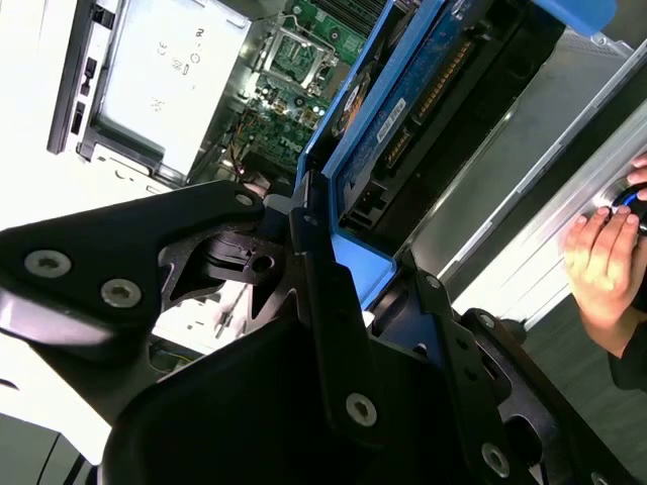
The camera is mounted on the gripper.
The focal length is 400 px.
The estimated depth of the disk at pixel (404, 112) from the camera is 12.3 cm.
The z-distance from the camera to pixel (17, 72) is 27.4 cm.
The estimated depth of pixel (22, 45) from the camera is 26.5 cm.
In the depth comparison of pixel (401, 147) and pixel (337, 57), the closer one is pixel (401, 147).
In this image, the depth of pixel (206, 95) is roughly 29.2 cm.
The estimated depth of pixel (48, 85) from the camera is 27.8 cm.
